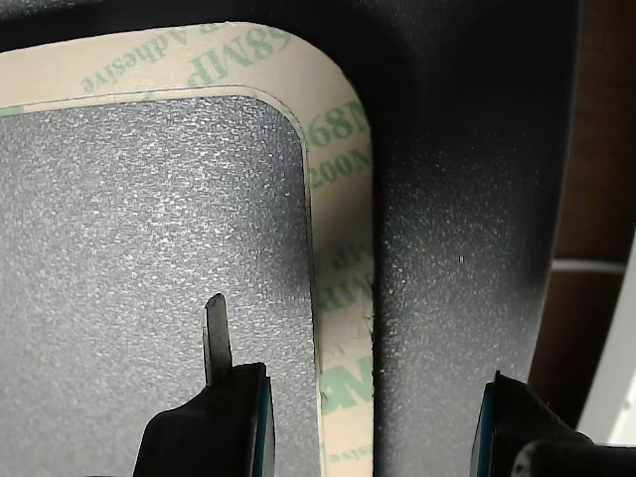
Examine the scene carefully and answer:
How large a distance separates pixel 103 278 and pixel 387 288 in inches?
2.37

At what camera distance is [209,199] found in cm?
13.0

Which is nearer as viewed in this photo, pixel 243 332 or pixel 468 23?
pixel 468 23

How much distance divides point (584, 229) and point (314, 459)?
1.101 ft

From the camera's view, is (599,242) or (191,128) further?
(599,242)

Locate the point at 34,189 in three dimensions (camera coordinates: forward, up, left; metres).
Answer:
(0.130, 0.014, 0.061)

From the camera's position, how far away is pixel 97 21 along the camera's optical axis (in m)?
0.11

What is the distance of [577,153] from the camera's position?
41.2 centimetres

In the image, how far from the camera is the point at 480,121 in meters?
0.12

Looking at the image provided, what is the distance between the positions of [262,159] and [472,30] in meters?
0.04

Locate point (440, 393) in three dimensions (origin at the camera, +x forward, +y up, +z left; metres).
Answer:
(0.154, -0.032, -0.026)

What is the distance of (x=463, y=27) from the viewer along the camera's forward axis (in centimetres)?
11.1

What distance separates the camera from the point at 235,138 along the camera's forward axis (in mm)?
124

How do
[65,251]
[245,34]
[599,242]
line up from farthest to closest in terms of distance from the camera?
[599,242] > [65,251] > [245,34]

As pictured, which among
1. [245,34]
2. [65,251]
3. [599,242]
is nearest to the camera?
[245,34]

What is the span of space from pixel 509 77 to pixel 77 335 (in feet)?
0.36

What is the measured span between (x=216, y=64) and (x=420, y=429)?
10.0 centimetres

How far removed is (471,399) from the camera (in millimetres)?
155

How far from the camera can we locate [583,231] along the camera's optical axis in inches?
17.44

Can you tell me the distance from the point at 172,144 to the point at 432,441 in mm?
95

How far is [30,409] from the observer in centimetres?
16.5

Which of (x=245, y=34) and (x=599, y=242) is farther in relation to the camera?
(x=599, y=242)

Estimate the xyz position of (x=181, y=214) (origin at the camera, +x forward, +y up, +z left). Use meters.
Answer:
(0.132, 0.008, 0.029)
